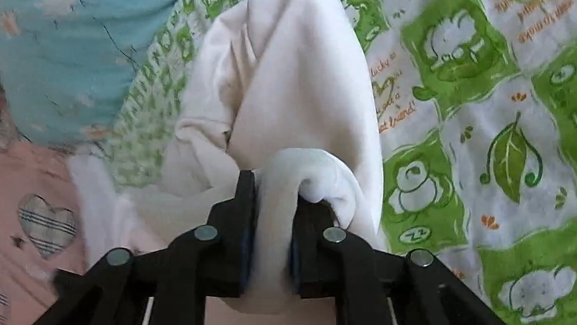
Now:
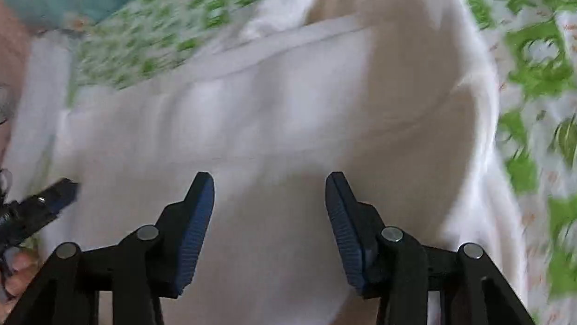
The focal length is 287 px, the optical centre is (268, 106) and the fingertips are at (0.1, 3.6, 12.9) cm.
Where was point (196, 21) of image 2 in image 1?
[172, 108]
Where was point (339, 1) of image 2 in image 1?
[243, 64]
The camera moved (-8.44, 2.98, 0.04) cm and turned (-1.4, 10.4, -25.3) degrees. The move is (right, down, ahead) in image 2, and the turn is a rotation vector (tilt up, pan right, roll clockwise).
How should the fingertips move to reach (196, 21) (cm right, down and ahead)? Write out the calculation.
Same point in image 1: (172, 108)
Lens distortion: small
Corrected for the turn = (172, 108) rotated by (1.4, -10.4, 25.3) degrees = (122, 44)
Parallax in x = 122 - 196 = -74 px
Pixels from centre = 122 - 268 = -146 px
Depth = (focal length · move right - pixels from centre · move ahead) / parallax = (287 · (-8.44) - (-146) · 0.04) / (-74) = (-2422.28 - (-5.84)) / (-74) = -2416.44 / (-74) = 32.7 cm
Right of the camera ≈ -8.6 cm
Down from the camera ≈ -10.2 cm
Offset = (right, down, depth) - fingertips = (-8.6, -10.2, 32.7) - (0.1, 3.6, 12.9) = (-8.7, -13.8, 19.8) cm
Between the fingers? no
